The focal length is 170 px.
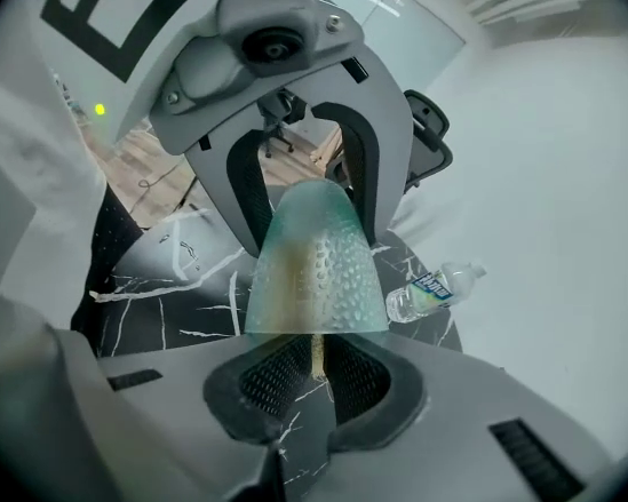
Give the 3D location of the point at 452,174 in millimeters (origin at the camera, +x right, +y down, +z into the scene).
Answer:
(987, -531, 957)

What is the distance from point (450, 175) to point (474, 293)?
35.03 inches

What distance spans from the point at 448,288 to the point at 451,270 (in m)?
0.031

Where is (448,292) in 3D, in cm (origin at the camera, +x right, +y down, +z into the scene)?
(21.1, 6.8, 22.8)

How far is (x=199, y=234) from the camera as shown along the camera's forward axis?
0.238 metres

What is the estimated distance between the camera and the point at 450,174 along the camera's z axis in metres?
0.976

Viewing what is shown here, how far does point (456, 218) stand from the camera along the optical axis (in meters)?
0.825

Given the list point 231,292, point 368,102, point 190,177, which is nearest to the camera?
point 368,102

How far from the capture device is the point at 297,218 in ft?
0.376

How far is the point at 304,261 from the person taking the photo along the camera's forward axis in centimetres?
9.7

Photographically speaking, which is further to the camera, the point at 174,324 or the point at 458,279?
the point at 458,279

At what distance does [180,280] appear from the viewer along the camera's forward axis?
0.196 m

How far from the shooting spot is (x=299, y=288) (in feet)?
0.295

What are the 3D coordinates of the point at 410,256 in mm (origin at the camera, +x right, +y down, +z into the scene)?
(297, 21, 493)

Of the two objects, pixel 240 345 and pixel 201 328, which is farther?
pixel 201 328

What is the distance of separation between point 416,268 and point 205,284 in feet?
1.742

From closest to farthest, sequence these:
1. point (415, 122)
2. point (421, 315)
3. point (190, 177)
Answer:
point (421, 315) < point (415, 122) < point (190, 177)

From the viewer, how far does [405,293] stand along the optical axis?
11.94 inches

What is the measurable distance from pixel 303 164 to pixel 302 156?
0.668 ft

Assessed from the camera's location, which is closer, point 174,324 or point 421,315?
point 174,324

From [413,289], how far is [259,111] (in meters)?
0.334

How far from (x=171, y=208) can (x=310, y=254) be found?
1404 millimetres

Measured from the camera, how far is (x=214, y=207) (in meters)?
0.272
